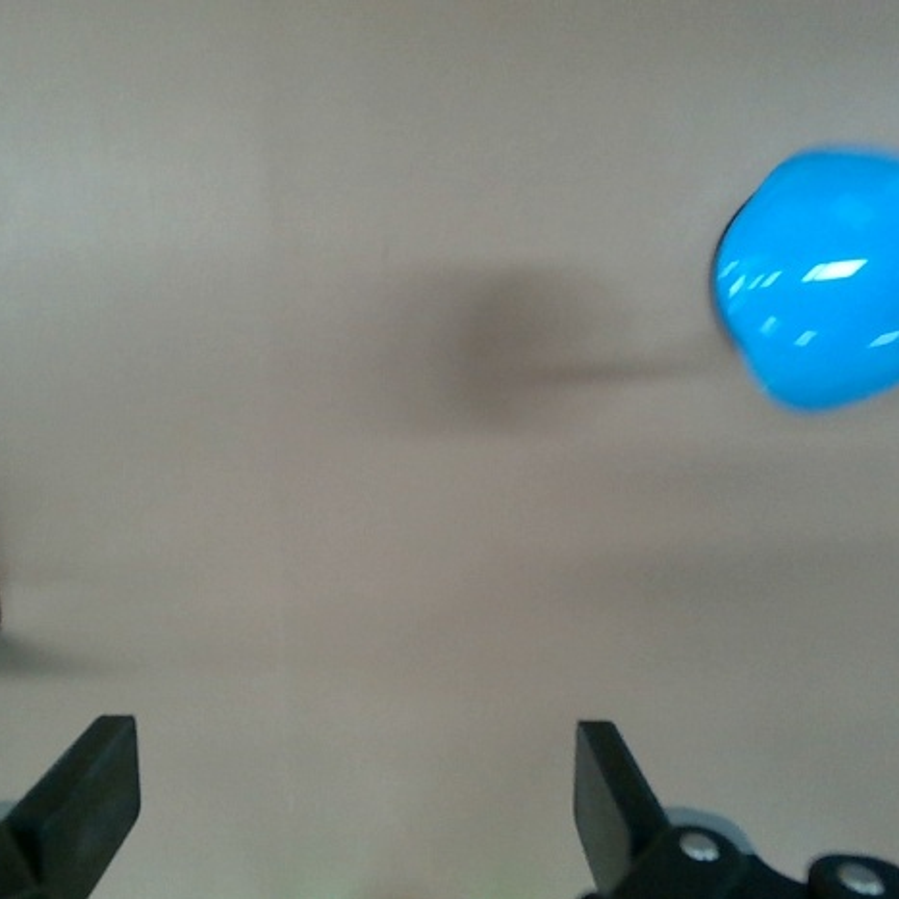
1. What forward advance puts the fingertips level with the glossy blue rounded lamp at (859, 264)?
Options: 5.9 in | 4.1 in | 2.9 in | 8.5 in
5.9 in
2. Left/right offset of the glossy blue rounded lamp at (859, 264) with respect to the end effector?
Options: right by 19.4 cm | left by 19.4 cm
right by 19.4 cm
